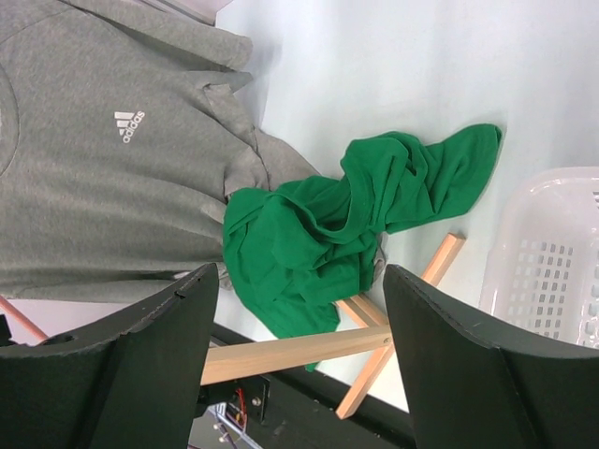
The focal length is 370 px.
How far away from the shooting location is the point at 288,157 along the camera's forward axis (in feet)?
2.01

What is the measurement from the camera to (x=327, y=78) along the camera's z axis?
572 mm

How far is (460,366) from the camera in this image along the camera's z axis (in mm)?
77

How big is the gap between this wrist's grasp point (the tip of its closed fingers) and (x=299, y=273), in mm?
304

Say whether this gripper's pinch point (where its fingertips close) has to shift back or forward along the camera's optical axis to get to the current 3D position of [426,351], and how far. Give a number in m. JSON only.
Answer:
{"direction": "back", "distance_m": 0.051}

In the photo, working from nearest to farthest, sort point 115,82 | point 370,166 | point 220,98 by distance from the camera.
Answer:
point 370,166 → point 115,82 → point 220,98

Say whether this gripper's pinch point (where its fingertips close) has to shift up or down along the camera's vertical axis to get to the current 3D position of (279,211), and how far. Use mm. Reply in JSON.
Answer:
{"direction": "up", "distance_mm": 34}

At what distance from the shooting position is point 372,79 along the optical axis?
50.6 cm

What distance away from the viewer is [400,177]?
38.6cm

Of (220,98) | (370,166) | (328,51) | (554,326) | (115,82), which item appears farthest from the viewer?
(220,98)

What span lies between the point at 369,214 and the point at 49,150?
1.410 ft

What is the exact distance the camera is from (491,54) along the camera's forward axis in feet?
1.27

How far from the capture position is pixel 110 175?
53.1cm

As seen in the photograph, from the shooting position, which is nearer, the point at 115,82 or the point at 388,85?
the point at 388,85

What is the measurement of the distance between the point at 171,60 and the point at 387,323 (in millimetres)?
512

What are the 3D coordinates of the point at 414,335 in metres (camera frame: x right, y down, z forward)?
(0.033, 0.032, 0.110)

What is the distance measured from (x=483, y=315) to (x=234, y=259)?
543 millimetres

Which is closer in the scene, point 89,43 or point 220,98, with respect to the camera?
point 89,43

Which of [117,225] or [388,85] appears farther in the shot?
[117,225]

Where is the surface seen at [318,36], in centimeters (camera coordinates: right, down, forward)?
(2.4, -31.4, 59.7)

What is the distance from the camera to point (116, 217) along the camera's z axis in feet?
1.80

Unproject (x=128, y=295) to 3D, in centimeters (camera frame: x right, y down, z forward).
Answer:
(-27.1, 10.5, 56.3)

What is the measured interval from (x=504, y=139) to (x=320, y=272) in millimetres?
245

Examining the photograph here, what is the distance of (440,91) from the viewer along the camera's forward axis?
0.43 m

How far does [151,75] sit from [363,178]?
370 millimetres

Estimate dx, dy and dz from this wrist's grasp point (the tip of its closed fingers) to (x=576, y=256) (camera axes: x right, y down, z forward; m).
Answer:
(0.229, 0.008, 0.153)

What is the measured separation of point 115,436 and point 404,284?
8.8 cm
